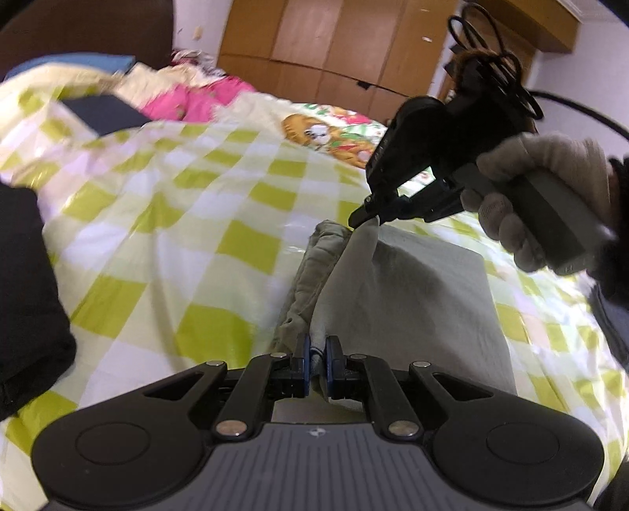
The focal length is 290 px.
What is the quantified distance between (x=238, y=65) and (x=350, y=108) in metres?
0.945

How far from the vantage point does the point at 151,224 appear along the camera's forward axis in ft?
0.810

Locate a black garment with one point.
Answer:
(28, 299)

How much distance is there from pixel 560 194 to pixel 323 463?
16.0 centimetres

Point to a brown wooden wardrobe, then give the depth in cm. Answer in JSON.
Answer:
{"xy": [334, 47], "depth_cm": 167.8}

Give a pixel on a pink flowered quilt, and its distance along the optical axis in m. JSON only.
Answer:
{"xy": [197, 100], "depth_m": 0.639}

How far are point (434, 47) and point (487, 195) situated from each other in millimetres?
2353

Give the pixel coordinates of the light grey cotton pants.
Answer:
(413, 299)

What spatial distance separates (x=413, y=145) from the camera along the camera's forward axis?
7.26 inches

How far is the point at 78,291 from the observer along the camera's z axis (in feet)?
0.598

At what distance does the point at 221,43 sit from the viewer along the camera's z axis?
1.657 m

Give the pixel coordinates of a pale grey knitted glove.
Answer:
(569, 159)

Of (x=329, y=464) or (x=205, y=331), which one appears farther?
(x=205, y=331)

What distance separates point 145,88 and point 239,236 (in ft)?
2.241

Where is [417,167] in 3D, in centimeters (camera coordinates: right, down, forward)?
(7.6, -7.8, 20.0)

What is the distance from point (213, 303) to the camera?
0.673 feet

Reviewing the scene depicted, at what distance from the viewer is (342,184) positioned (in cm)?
42.3

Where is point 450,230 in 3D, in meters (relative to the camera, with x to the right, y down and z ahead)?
(0.228, -0.071, 0.457)

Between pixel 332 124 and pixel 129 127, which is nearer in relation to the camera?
pixel 129 127

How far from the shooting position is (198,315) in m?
0.191

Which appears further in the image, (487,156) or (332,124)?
(332,124)

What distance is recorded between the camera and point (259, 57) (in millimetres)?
1742
